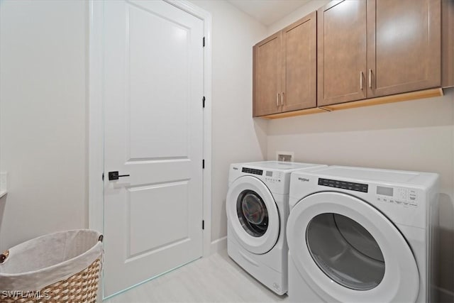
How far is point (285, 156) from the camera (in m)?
2.270
